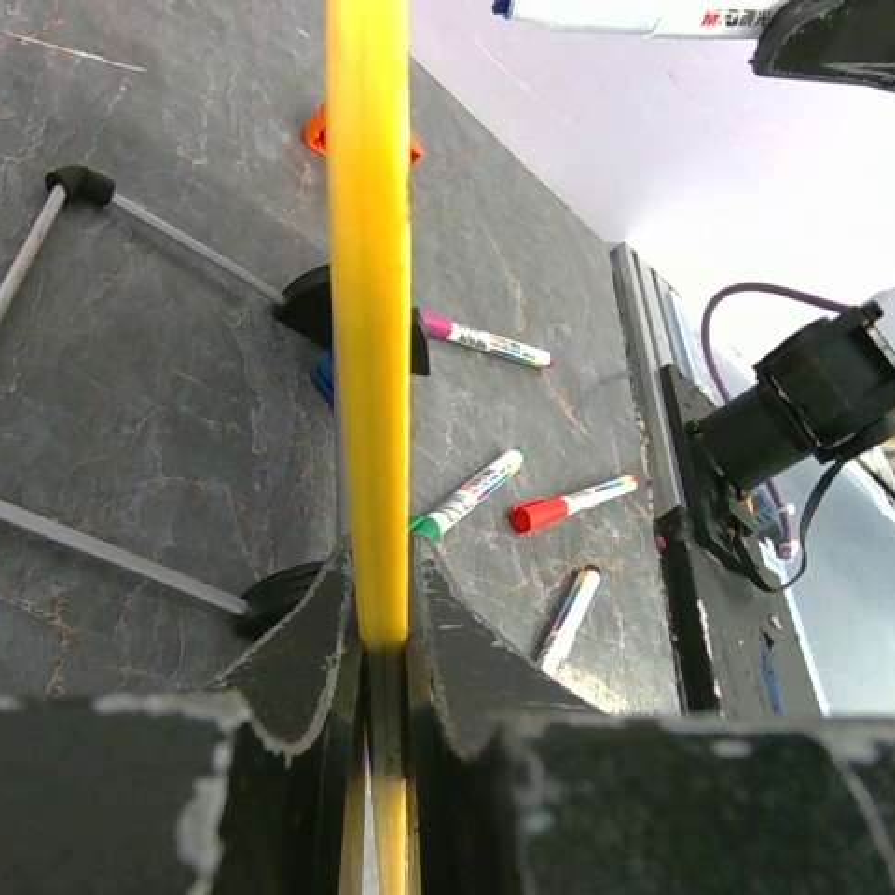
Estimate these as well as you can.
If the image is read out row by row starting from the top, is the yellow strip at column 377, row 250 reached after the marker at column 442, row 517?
no
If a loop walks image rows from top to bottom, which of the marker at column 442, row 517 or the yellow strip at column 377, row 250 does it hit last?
the marker
